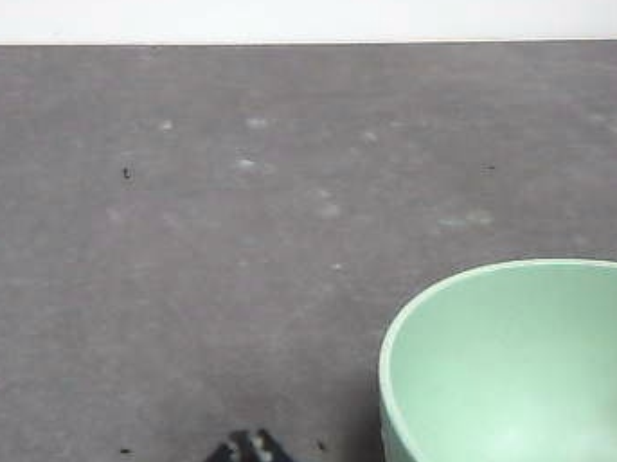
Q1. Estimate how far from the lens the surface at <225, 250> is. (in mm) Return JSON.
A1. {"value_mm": 435}

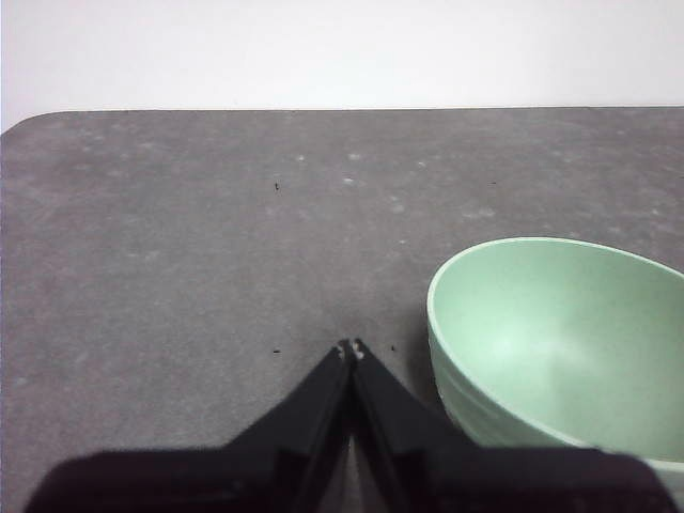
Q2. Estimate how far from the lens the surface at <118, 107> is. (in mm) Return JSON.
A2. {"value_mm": 733}

